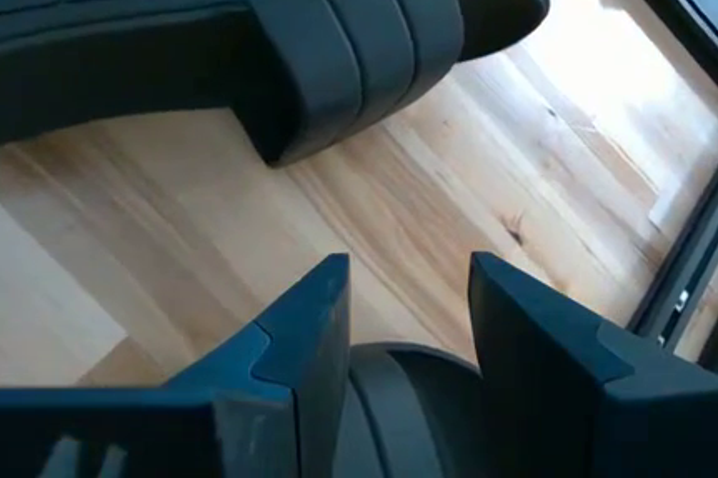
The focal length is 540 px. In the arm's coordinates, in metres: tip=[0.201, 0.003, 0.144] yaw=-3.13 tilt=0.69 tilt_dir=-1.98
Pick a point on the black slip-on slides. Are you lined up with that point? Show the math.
Black slip-on slides: pixel (205, 32)
Where the gripper would land if it went straight down: (277, 303)
Offset right in the image ≈ -0.045 m
Offset up in the image ≈ 0.089 m
Image right, in the arm's axes = (cos(yaw), sin(yaw)) = (cos(-3.13), sin(-3.13)) = (-1.000, -0.012)
Image up, in the arm's axes = (-sin(yaw), cos(yaw)) = (0.012, -1.000)
Move = offset right × image right + offset up × image up = -0.045 × (-1.000, -0.012) + 0.089 × (0.012, -1.000) = (0.046, -0.088) m
Target = tip + move = (0.201, 0.003) + (0.046, -0.088) = (0.247, -0.085) m
Length of the move = √(0.046² + (-0.088)²) = 0.099 m
Lined up (within 0.02 m)? 0.099 ≥ 0.02, so no
